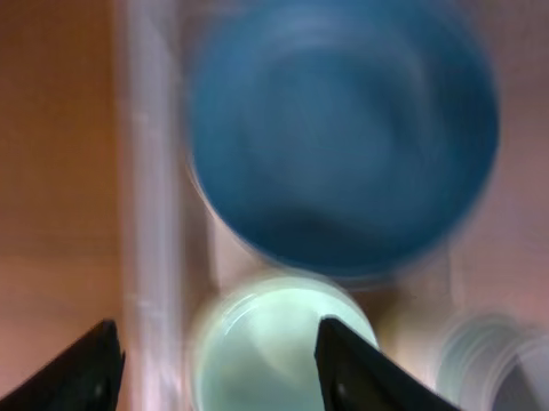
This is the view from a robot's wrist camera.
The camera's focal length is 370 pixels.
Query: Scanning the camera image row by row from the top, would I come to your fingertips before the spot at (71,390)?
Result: Yes.
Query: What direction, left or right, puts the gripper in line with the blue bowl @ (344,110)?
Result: Right.
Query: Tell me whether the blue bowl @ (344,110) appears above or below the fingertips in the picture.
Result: Above.
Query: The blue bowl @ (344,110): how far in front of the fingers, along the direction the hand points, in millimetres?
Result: 223 mm.
